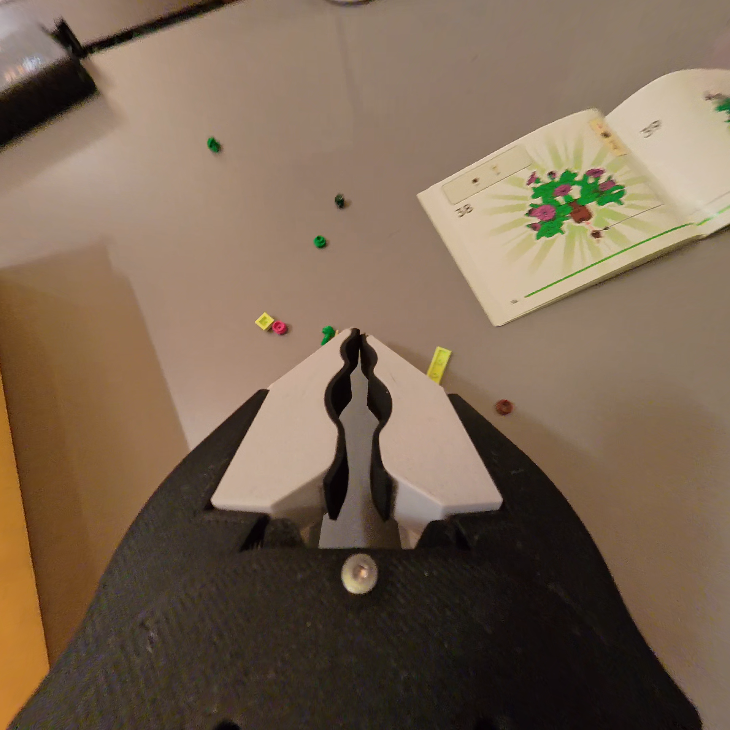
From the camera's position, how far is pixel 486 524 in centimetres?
6.1

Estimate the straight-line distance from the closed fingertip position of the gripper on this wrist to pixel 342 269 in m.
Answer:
0.059

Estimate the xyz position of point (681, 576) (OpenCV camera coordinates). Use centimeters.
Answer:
(14.2, 9.5, 13.8)

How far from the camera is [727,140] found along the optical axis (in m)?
0.178

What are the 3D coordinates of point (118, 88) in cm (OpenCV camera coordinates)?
(-19.3, -21.6, 23.9)

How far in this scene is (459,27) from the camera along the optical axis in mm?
248

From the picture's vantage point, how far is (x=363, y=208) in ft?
0.660

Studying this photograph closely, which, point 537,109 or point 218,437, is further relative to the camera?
point 537,109

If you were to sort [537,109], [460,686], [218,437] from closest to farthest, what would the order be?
1. [460,686]
2. [218,437]
3. [537,109]

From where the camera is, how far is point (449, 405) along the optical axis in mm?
91

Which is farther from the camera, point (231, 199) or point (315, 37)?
point (315, 37)

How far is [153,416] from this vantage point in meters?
0.166

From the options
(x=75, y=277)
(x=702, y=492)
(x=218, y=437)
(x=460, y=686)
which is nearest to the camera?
(x=460, y=686)

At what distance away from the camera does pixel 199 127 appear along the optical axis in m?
0.225

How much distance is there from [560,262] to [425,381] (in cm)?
13.3

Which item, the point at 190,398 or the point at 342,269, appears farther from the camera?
the point at 342,269

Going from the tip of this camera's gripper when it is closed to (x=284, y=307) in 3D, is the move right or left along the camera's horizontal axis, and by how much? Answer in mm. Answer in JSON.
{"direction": "left", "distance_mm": 48}

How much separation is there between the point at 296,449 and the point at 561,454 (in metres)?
0.142

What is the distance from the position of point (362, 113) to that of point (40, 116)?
23.9 centimetres

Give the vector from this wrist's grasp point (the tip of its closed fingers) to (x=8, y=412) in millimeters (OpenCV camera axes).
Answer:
(-196, 40, 16)

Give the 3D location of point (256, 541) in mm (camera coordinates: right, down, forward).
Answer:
(-21, 34, 59)

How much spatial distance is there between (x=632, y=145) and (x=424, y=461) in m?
0.263

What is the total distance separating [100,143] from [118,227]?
0.080 m

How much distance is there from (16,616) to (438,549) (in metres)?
0.192

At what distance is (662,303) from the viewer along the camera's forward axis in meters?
0.176

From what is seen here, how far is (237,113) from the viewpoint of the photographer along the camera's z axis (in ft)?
0.750

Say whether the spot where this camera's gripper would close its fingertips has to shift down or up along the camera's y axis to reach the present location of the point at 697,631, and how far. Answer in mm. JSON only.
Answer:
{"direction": "down", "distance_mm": 129}
